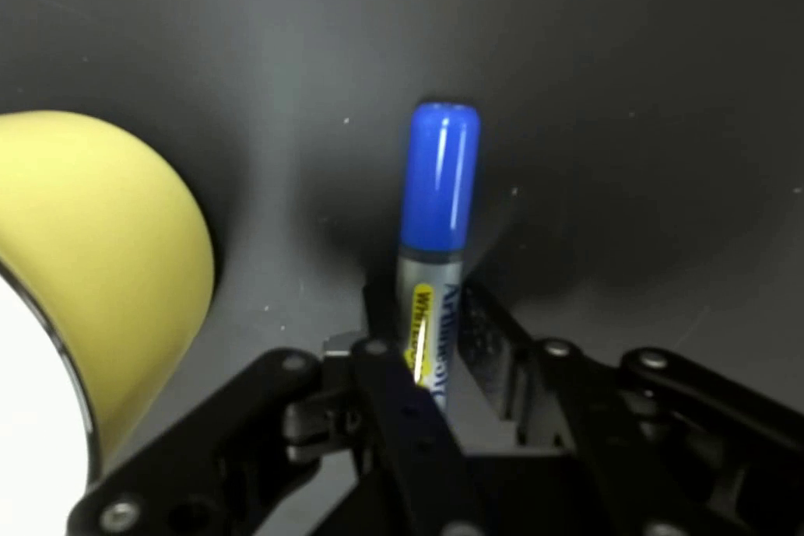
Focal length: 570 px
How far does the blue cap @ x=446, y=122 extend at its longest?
About 3.8 cm.
